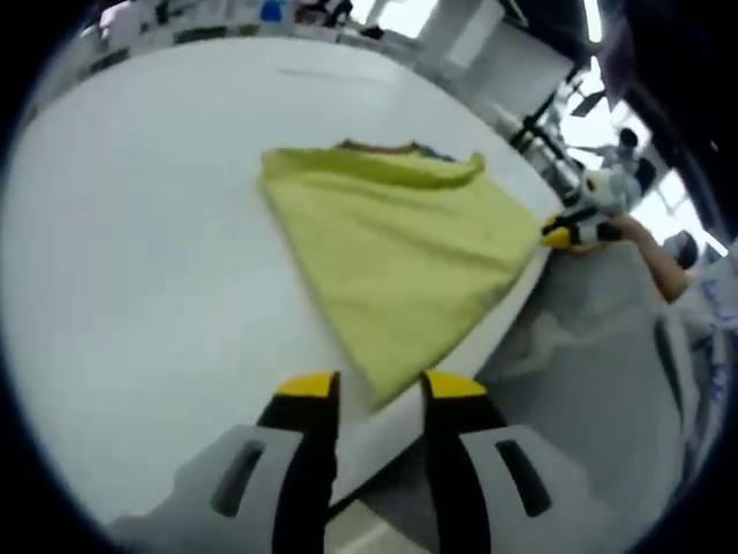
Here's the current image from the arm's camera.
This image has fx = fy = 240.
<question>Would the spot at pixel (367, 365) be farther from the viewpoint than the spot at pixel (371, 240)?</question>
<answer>No</answer>
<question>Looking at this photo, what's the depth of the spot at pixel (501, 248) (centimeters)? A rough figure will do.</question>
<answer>27 centimetres</answer>
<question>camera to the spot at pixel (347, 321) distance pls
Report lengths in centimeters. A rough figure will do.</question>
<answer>15 centimetres</answer>
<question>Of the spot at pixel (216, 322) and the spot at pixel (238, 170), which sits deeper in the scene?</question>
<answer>The spot at pixel (238, 170)</answer>
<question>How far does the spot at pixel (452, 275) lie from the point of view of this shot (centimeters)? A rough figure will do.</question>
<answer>21 centimetres</answer>
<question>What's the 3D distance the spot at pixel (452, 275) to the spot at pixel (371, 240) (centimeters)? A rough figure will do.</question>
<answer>8 centimetres</answer>
